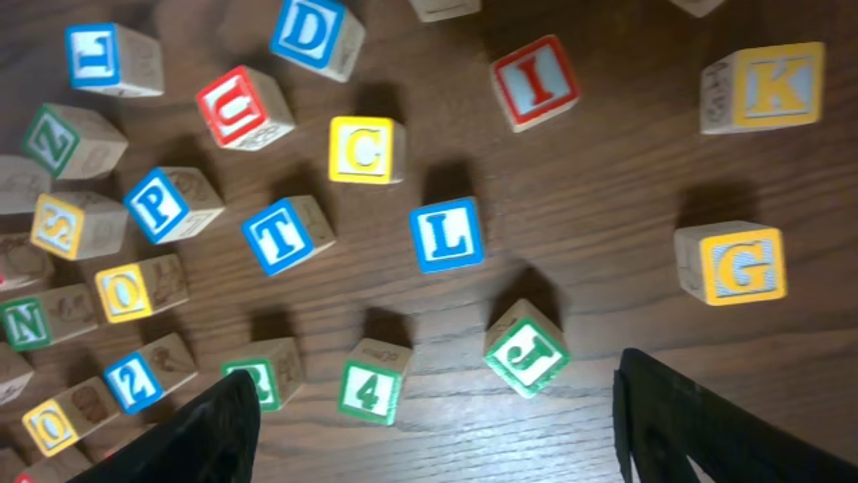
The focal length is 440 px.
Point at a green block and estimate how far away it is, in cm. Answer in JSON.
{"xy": [22, 313], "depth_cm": 25.1}
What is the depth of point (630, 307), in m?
0.220
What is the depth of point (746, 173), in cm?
20.2
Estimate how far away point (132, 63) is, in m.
0.225
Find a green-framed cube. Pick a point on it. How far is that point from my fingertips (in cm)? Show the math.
Where the fingertips would meet: at (423, 399), depth ≈ 9.5 cm
Green-framed cube: at (266, 357), depth ≈ 22.7 cm
Forward = object depth - fingertip depth = 22.7 - 9.5 = 13.2 cm
Right of the fingertips ≈ -8.3 cm
Down from the fingertips ≈ 2.7 cm
Total distance = √(forward² + right² + down²) = √(13.2² + (-8.3)² + 2.7²) = 15.8 cm
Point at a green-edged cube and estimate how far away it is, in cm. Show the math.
Location: (380, 360)
Edge pixels: (363, 419), (382, 342)
Size in the image = √((382 - 363)² + (419 - 342)²) = 79 px
True size ≈ 4.0 cm
Distance = focal length × true size / size in the image = 440 × 4.0 / 79 = 22.3 cm
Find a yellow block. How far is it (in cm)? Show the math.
Location: (743, 255)
Edge pixels: (739, 234), (747, 301)
Size in the image = √((747 - 739)² + (301 - 234)²) = 67 px
True size ≈ 2.8 cm
Distance = focal length × true size / size in the image = 440 × 2.8 / 67 = 18.4 cm
